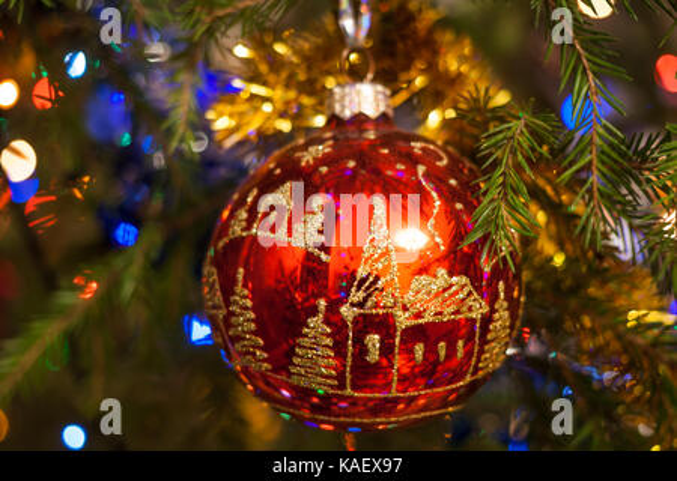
I want to know how far the red glass christmas ball is from the camera. Reply in plain English.
=> The image puts the red glass christmas ball at a depth of 15.5 centimetres.
I want to know how far the spot at pixel 593,99 is from the camera. Reply in plain English.
=> The image puts the spot at pixel 593,99 at a depth of 15.6 centimetres.
I want to know how far the spot at pixel 364,305 is from the camera. Reply in plain English.
=> The image puts the spot at pixel 364,305 at a depth of 15.6 centimetres.
I want to know how far the gold metal ornament cap is from the camera. Reply in plain English.
=> The image puts the gold metal ornament cap at a depth of 18.4 centimetres.
I want to know how far the spot at pixel 432,293 is from the camera. Reply in plain English.
=> The image puts the spot at pixel 432,293 at a depth of 15.7 centimetres.
